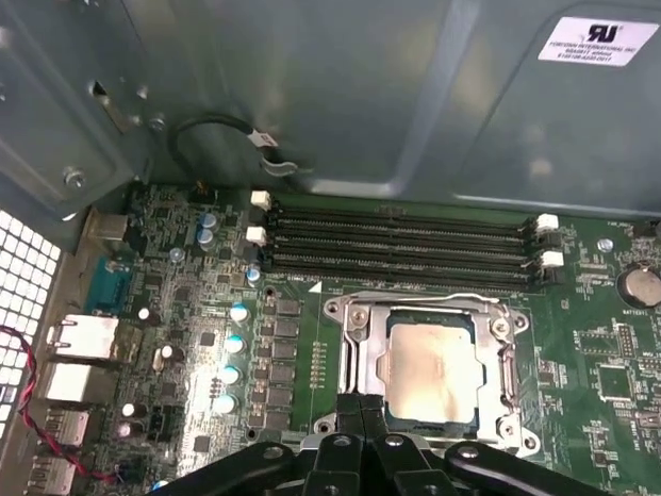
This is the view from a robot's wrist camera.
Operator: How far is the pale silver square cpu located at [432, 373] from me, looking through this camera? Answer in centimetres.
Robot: 19.2 centimetres
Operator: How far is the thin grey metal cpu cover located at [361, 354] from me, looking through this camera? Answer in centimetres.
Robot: 19.6 centimetres
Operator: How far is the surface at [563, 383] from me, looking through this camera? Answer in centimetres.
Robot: 20.0 centimetres
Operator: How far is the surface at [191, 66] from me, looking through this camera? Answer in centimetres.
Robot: 15.7 centimetres
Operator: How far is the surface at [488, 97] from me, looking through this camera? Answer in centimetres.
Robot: 15.9 centimetres
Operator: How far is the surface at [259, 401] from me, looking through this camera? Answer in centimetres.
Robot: 19.1 centimetres
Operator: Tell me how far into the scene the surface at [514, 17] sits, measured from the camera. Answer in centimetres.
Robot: 12.7 centimetres
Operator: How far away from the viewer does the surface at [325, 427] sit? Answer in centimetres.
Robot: 19.1 centimetres
